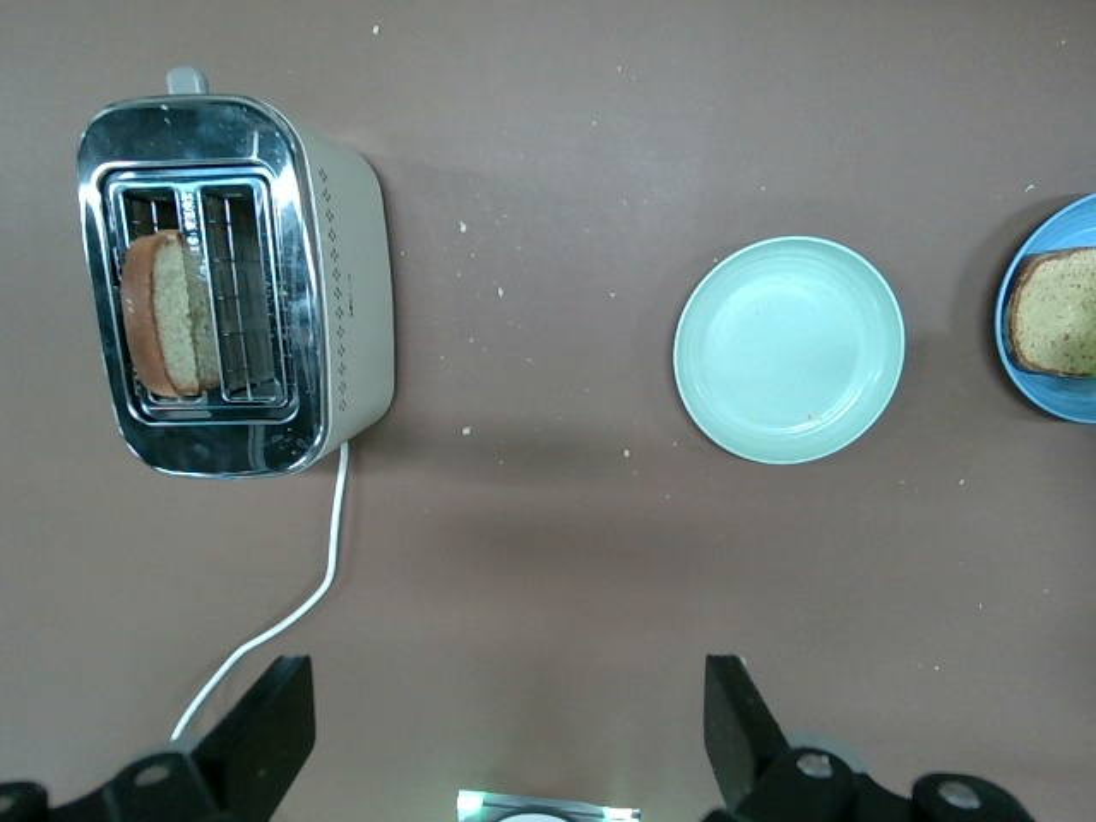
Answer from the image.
> Which is the shorter object by length in real life, the bread slice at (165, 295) or the plate at (790, 343)?
The bread slice
> Which direction on screen, down or up, brings the toaster to the plate at (790, 343)?
Down
> Which direction, right or left, would a robot push the plate at (790, 343) to get it to the bread slice?
Left
> Which direction, right or left, would a robot push the toaster to get it to the plate at (790, 343)?
Right
> Is the toaster too wide for the robot's fingers, which open to 10 cm? Write 1 for yes and 0 for no.
1
> Is the plate at (790, 343) supposed to come closer to the camera or go farther from the camera to get to the bread slice?
Closer
